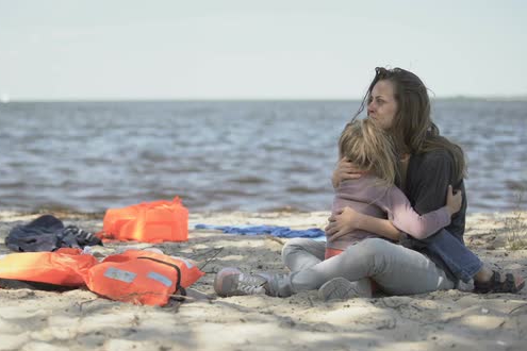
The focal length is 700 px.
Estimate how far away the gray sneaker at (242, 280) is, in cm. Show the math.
Edges: (213, 282), (265, 282)
Physical size across the view: about 27.5 cm
Apparent size = 265 - 213 = 52 px
Depth = focal length * physical size / apparent size = 700 * 27.5 / 52 = 370.2 cm
